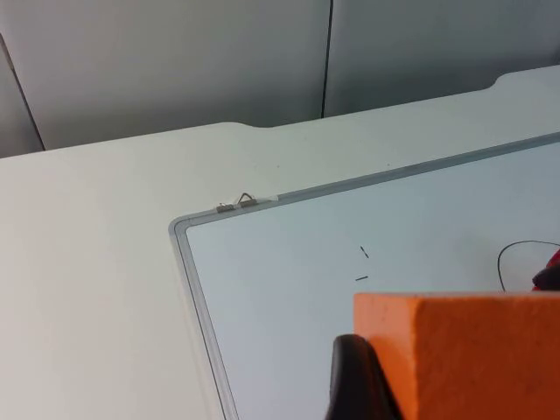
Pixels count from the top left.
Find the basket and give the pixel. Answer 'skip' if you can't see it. skip
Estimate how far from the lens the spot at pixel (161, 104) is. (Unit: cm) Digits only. 73.7
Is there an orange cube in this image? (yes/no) yes
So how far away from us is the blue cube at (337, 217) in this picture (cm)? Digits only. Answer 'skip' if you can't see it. skip
